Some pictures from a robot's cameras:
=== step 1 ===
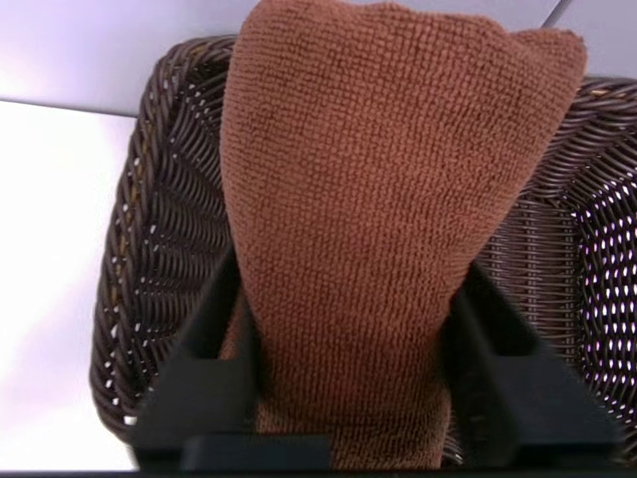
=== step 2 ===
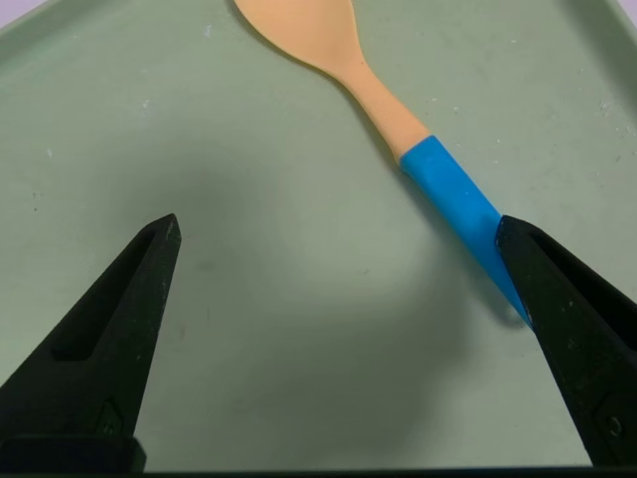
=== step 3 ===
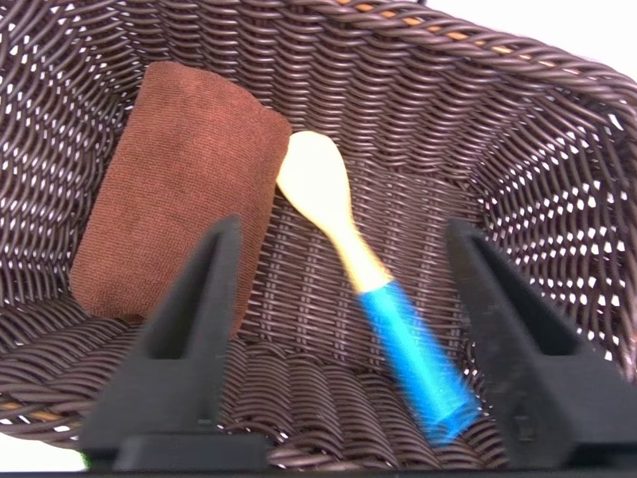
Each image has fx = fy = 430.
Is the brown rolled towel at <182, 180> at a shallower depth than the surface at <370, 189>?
Yes
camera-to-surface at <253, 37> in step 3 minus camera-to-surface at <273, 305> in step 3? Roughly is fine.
Estimated -4 cm.
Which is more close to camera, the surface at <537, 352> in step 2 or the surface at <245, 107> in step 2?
The surface at <537, 352> in step 2, it seems.
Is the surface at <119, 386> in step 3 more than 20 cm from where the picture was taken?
No
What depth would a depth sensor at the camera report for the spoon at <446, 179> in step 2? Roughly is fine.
14 cm.
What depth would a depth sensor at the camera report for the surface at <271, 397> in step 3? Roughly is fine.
Roughly 19 cm from the viewpoint.
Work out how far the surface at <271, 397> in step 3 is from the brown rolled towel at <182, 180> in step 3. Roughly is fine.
Around 10 cm, point to point.
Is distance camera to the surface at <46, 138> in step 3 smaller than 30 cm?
Yes
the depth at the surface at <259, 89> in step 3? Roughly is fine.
Its depth is about 24 cm.
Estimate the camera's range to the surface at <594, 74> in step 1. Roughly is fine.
Approximately 22 cm.
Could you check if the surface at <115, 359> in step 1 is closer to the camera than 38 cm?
Yes
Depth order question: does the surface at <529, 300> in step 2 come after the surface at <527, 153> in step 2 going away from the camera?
No
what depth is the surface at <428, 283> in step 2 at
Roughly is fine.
Approximately 15 cm.
